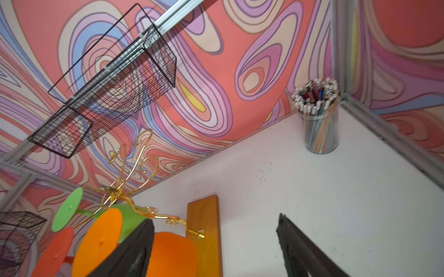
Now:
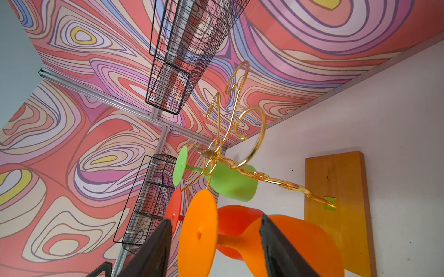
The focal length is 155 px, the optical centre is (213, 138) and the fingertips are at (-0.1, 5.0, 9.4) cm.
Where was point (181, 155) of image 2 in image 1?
[72, 197]
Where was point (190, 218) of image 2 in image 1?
[92, 234]
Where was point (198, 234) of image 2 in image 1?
[100, 242]
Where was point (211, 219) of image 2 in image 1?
[115, 228]
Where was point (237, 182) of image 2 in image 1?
[130, 222]
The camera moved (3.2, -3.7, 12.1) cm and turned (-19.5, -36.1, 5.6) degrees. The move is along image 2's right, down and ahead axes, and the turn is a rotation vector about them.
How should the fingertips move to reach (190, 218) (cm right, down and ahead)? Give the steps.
Match in image 1: (92, 234)
Lens distortion: small
Without the rotation = (92, 234) rotated by (19.5, 36.1, -5.6) degrees = (219, 164)
Shift in y = 164 − 218 = -54 px
Pixels from centre = 164 − 138 = 26 px
Depth = (focal length × move down − pixels from centre × move ahead) / shift = (155 × (-3.7) − 26 × 12.1) / (-54) = (-573.5 − 314.6) / (-54) = -888.1 / (-54) = 16.4 cm
Right of the camera ≈ -2.4 cm
Down from the camera ≈ 8.1 cm
Offset = (right, down, depth) − fingertips = (-2.4, 8.1, 16.4) − (-0.1, 5.0, 9.4) = (-2.3, 3.1, 7.0) cm
Between the fingers? no
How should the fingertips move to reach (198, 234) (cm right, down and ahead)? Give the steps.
Match in image 1: (100, 242)
Lens distortion: small
Without the rotation = (100, 242) rotated by (19.5, 36.1, -5.6) degrees = (225, 170)
Shift in y = 170 − 234 = -64 px
Pixels from centre = 170 − 138 = 32 px
Depth = (focal length × move down − pixels from centre × move ahead) / shift = (155 × (-3.7) − 32 × 12.1) / (-64) = (-573.5 − 387.2) / (-64) = -960.7 / (-64) = 15.0 cm
Right of the camera ≈ -1.3 cm
Down from the camera ≈ 8.7 cm
Offset = (right, down, depth) − fingertips = (-1.3, 8.7, 15.0) − (-0.1, 5.0, 9.4) = (-1.2, 3.7, 5.6) cm
Between the fingers? no
